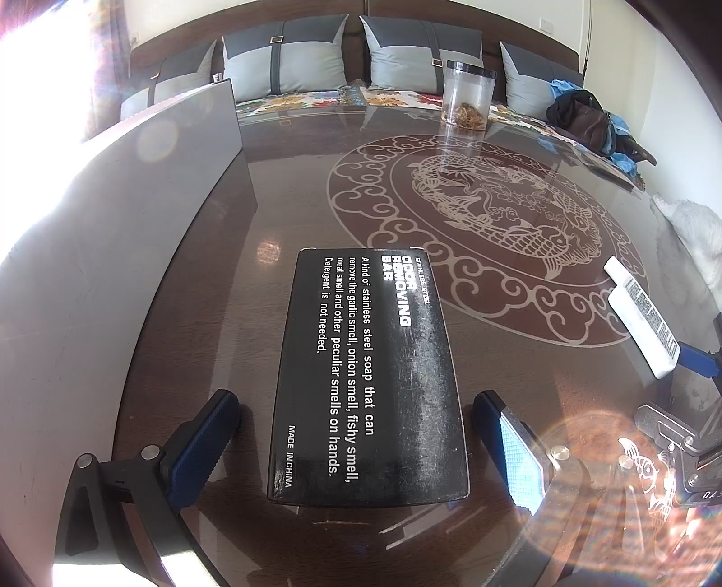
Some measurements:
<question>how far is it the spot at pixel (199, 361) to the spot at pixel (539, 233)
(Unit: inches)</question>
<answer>about 10.2 inches</answer>
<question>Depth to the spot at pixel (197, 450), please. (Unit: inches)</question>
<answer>about 2.8 inches</answer>
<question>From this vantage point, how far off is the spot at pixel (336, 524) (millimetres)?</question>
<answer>about 84 millimetres</answer>
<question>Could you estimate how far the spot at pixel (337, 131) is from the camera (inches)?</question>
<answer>about 12.5 inches</answer>
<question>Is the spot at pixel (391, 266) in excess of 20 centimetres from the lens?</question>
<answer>no</answer>
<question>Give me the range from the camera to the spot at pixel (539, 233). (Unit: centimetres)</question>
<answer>about 18.8 centimetres</answer>
